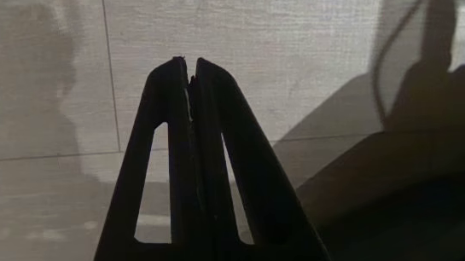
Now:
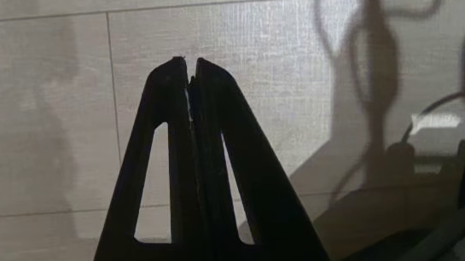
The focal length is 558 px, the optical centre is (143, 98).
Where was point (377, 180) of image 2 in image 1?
[402, 122]
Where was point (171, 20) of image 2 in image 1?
out of view
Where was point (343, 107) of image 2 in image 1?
[373, 42]
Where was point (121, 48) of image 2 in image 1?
out of view
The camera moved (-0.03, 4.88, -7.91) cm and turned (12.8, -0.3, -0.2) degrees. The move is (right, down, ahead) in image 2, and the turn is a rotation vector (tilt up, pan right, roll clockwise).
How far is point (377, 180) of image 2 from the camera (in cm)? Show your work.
Same point in image 1: (402, 122)
Lens distortion: small
Without the rotation = (402, 122) rotated by (-12.8, 0.3, 0.2) degrees = (415, 251)
Disparity in y = 251 - 180 = 71 px
Pixels from centre = 251 - 98 = 153 px
Depth = (focal length × move down - pixels from centre × move ahead) / disparity = (558 × 4.88 - 153 × (-7.91)) / 71 = (2723.04 - (-1210.23)) / 71 = 3933.27 / 71 = 55.4 cm
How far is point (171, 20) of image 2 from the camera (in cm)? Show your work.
Same point in image 1: out of view, so can't triangulate
Depth ≈ 52.4 cm
